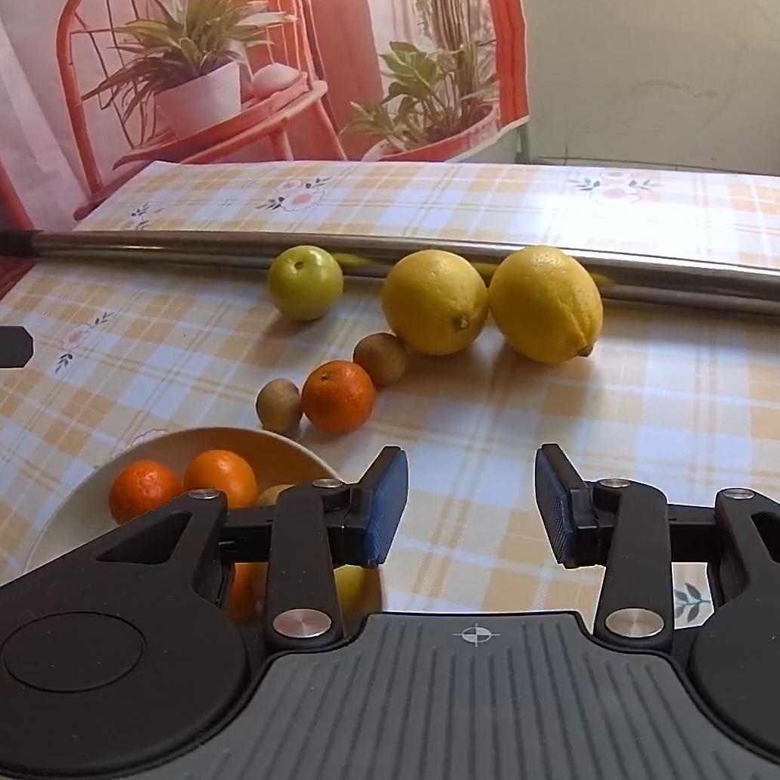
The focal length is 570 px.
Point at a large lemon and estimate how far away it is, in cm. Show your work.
Location: (548, 310)
Endpoints: (529, 246), (561, 362)
Size in pixels = √((561 - 529)² + (362 - 246)²) = 120 px
True size ≈ 6.0 cm
Depth = focal length · true size / size in pixels = 570 · 6.0 / 120 = 28.5 cm
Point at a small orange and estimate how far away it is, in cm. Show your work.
Location: (337, 392)
Endpoints: (338, 360), (338, 433)
Size in pixels = 433 - 360 = 73 px
True size ≈ 3.7 cm
Depth = focal length · true size / size in pixels = 570 · 3.7 / 73 = 28.9 cm
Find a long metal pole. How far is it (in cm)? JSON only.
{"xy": [716, 286], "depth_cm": 29.7}
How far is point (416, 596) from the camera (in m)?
0.215
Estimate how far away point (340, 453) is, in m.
0.275
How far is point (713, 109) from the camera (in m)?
1.239
